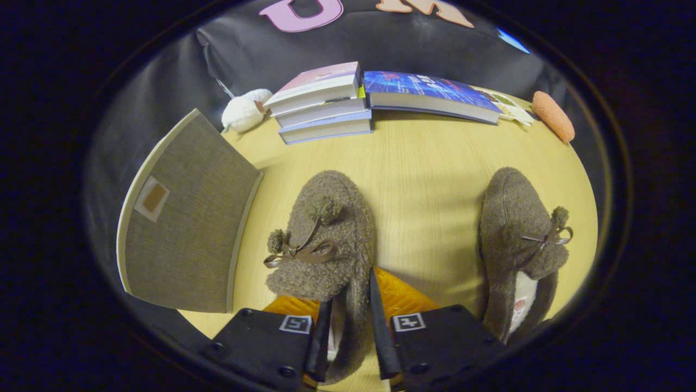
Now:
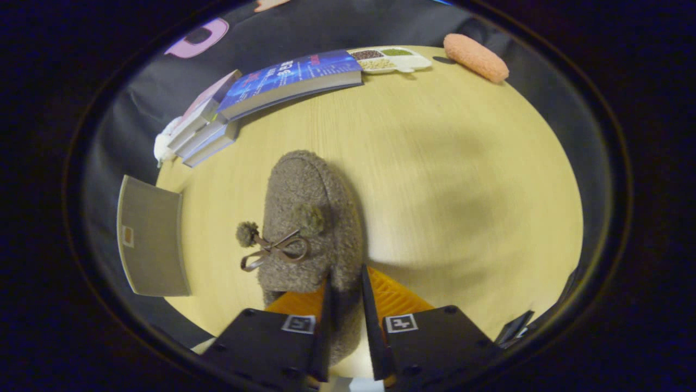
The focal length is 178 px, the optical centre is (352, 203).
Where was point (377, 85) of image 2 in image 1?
[505, 129]
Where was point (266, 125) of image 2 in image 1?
[419, 129]
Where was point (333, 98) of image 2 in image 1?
[479, 128]
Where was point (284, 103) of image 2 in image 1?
[430, 115]
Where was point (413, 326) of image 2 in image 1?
on the gripper
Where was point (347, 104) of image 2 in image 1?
[493, 139]
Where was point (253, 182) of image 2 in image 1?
[421, 183]
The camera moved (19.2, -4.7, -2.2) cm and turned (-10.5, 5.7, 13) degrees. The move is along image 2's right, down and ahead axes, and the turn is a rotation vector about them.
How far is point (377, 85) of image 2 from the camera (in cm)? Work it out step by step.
In image 1: (505, 129)
Lens distortion: too large to triangulate
Depth by eye: about 23.0 cm
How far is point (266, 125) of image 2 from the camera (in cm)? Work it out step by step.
In image 1: (419, 129)
Lens distortion: too large to triangulate
Depth by eye: about 25.2 cm
